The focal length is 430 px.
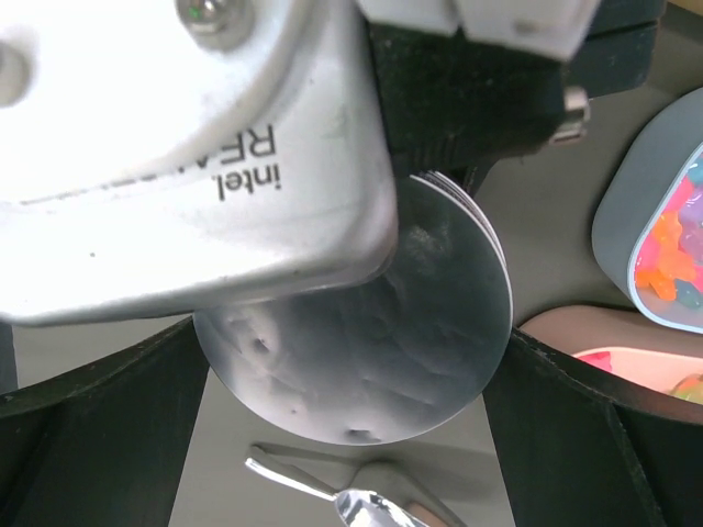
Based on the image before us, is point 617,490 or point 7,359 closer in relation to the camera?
point 617,490

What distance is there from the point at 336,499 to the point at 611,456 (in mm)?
247

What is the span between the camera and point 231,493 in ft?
1.050

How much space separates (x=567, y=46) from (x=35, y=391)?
0.101 metres

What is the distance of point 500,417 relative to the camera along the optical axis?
4.87 inches

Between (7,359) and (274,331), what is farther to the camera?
(7,359)

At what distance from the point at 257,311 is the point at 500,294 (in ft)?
0.205

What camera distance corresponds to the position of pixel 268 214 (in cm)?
4.0

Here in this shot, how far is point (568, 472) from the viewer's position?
0.086 metres

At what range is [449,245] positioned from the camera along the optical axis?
0.101 meters

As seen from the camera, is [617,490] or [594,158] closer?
[617,490]

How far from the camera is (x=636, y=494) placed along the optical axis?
66mm

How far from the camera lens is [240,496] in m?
0.322

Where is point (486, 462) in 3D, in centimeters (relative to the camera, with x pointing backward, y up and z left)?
(-30.0, -13.7, -9.4)

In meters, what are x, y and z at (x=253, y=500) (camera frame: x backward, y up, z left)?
(-0.324, -0.177, 0.075)

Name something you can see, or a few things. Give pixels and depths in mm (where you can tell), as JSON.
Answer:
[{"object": "lid", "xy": [375, 351], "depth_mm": 115}, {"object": "grey-blue tray", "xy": [659, 231]}, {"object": "silver metal scoop", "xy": [367, 506], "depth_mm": 272}]

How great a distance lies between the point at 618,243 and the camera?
185 mm

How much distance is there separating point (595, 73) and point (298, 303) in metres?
0.084
